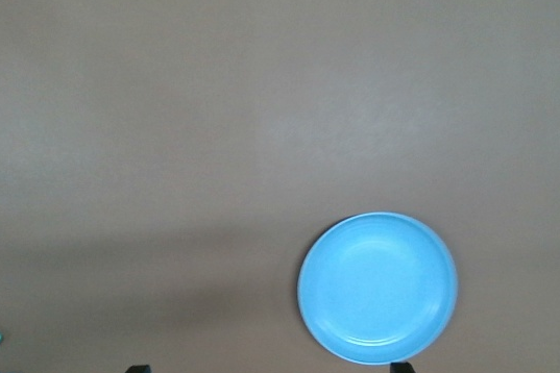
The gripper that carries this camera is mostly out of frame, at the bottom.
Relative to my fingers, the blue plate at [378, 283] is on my right.
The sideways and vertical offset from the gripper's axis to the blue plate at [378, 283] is 11.7 cm to the right and 6.1 cm down.
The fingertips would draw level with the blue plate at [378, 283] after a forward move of 35.4 cm.
